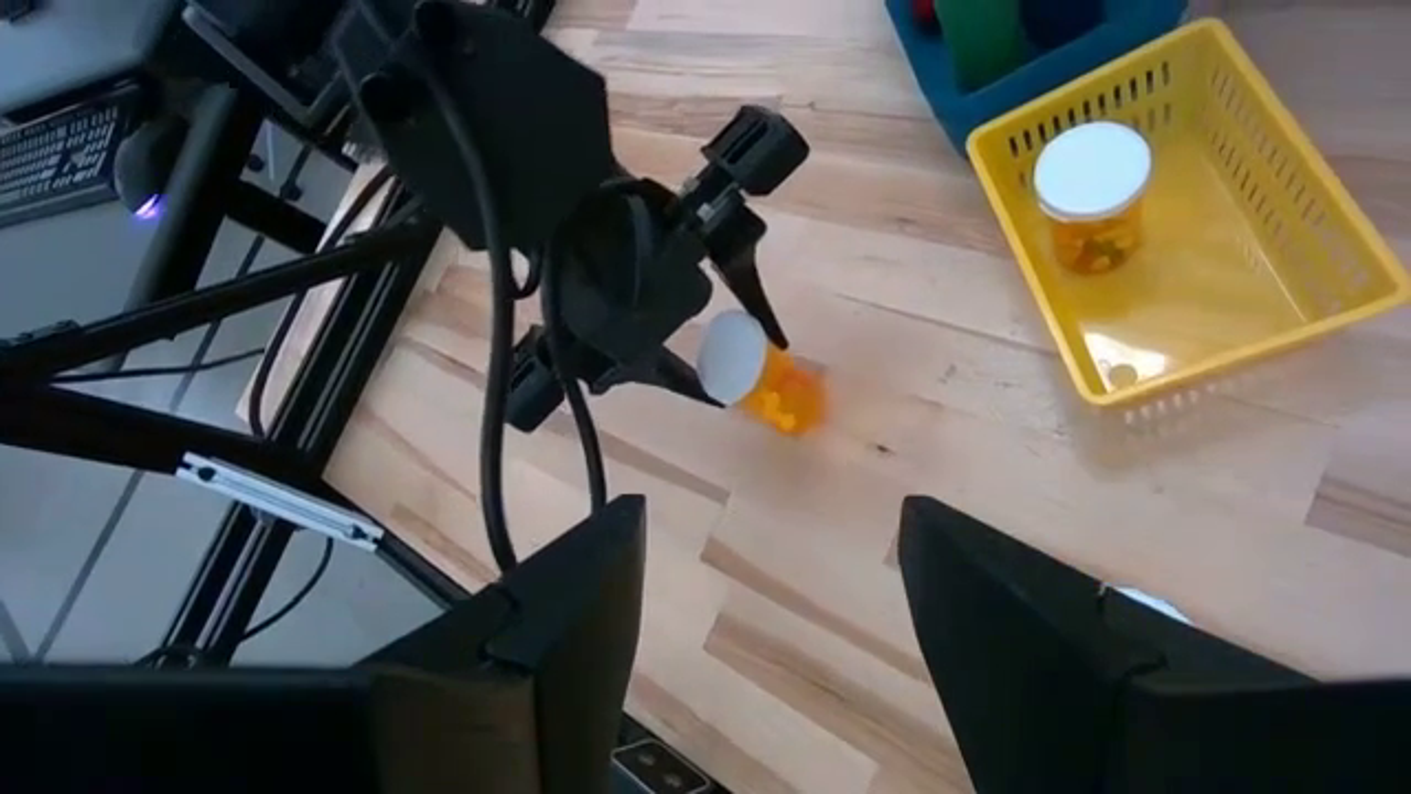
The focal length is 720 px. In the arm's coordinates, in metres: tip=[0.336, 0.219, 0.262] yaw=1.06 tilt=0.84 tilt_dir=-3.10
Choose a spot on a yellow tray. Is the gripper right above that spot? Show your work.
Yellow tray: at (1268, 210)
Spot straight below the gripper: (1028, 606)
Gap right in the image ≈ 0.124 m
Gap up in the image ≈ 0.167 m
Image right, in the arm's axes = (cos(yaw), sin(yaw)) = (cos(1.06), sin(1.06)) = (0.489, 0.872)
Image up, in the arm's axes = (-sin(yaw), cos(yaw)) = (-0.872, 0.489)
Move = gap right × image right + gap up × image up = 0.124 × (0.489, 0.872) + 0.167 × (-0.872, 0.489) = (-0.085, 0.190) m
Goal = tip + move = (0.336, 0.219) + (-0.085, 0.190) = (0.251, 0.409) m
Distance to move = √((-0.085)² + 0.190²) = 0.208 m
Lined up (within 0.02 m)? 0.208 ≥ 0.02, so no
